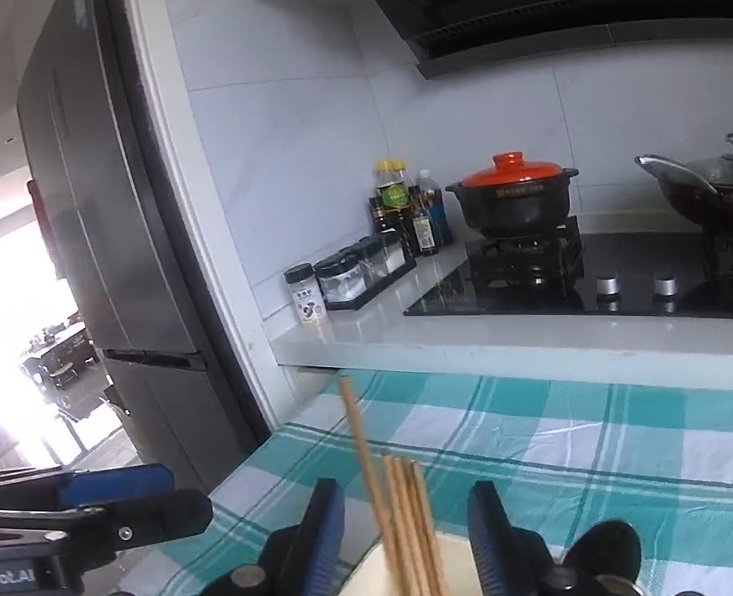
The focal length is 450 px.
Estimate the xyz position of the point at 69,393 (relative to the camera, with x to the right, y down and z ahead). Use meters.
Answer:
(-3.356, 0.899, 4.134)

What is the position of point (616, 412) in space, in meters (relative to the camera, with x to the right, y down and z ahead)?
(0.283, 0.121, 0.437)

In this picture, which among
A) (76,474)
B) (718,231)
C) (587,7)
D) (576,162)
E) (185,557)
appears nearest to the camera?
(76,474)

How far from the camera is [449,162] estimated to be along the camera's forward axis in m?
1.110

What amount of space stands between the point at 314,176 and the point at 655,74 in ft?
2.599

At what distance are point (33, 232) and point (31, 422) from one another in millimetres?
2000

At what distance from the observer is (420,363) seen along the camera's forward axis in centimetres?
64.9

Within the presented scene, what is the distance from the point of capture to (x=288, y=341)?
81.7cm

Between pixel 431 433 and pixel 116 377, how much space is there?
53.53 inches

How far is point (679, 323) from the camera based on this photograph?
476 millimetres

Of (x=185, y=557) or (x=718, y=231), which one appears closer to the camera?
(x=185, y=557)

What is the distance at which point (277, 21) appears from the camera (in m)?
0.871

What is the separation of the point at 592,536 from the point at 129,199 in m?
0.966

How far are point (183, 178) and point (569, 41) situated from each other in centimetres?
78.9

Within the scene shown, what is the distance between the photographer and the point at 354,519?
0.420 meters

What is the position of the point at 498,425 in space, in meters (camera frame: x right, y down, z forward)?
(0.154, 0.147, 0.493)

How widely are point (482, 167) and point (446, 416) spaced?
2.415ft

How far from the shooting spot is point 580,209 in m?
0.961

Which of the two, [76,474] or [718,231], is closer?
[76,474]

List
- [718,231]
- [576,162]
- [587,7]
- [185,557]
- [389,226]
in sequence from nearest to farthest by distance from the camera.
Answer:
[185,557], [718,231], [587,7], [576,162], [389,226]

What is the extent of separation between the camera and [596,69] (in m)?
0.811

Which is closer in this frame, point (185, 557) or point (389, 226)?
point (185, 557)

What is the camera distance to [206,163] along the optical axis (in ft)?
2.407
